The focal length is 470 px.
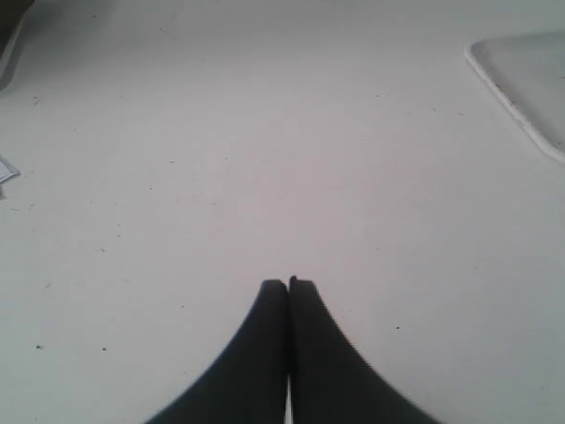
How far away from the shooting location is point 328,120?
0.397 metres

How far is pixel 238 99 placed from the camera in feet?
1.406

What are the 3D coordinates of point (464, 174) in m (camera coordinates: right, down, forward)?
(0.132, -0.027, 0.340)

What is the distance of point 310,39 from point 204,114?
0.169m

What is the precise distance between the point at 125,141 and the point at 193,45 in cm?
17.3

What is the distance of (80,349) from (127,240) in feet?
0.253

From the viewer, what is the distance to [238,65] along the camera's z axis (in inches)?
18.62

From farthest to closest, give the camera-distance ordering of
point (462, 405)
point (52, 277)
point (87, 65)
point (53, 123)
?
point (87, 65), point (53, 123), point (52, 277), point (462, 405)

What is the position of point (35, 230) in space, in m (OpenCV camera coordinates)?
(-0.170, 0.013, 0.327)

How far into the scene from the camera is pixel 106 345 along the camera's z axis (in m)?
0.264

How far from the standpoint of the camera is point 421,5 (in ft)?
1.786

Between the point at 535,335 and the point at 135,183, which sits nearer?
the point at 535,335

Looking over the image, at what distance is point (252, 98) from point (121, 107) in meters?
0.121

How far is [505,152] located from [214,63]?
11.44 inches

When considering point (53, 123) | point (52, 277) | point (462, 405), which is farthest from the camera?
point (53, 123)

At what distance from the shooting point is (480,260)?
28.6 cm

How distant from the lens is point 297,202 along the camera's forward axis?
33.0 cm

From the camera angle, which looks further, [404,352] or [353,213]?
[353,213]

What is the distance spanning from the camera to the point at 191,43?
513 millimetres

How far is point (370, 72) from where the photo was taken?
0.448 meters

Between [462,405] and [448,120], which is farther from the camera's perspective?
[448,120]

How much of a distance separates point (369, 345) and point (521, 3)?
47.6 centimetres

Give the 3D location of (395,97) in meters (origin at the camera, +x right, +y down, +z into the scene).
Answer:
(0.101, -0.103, 0.415)
